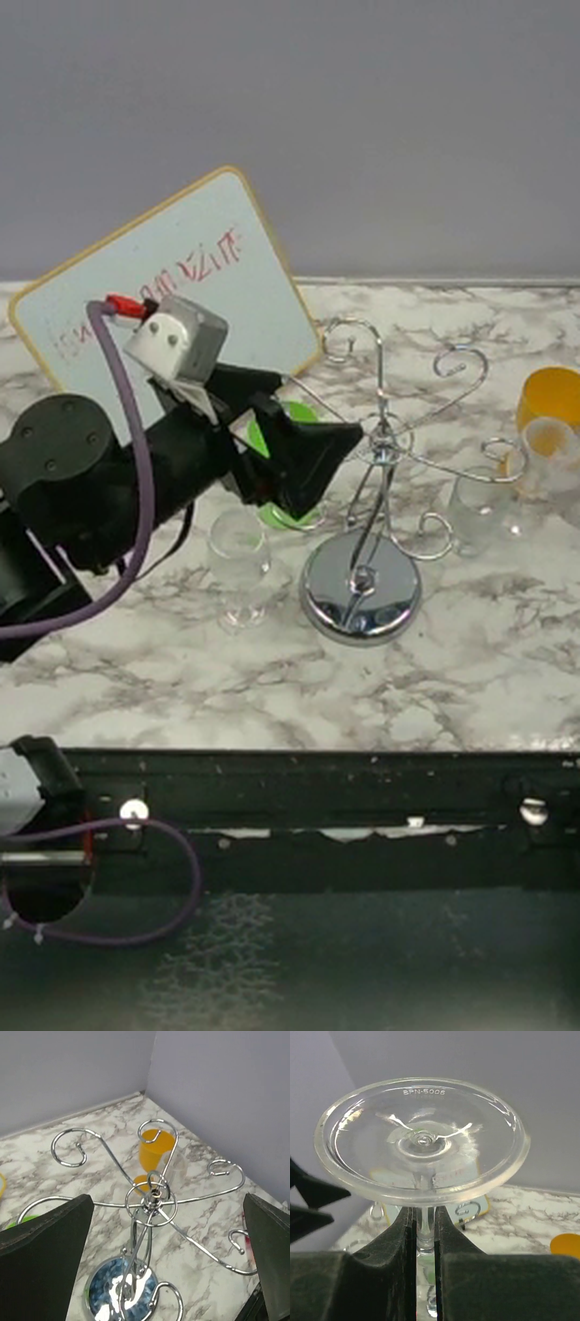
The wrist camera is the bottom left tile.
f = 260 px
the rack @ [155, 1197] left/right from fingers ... 0.02 m to the left.
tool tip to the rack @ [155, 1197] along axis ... 0.07 m.
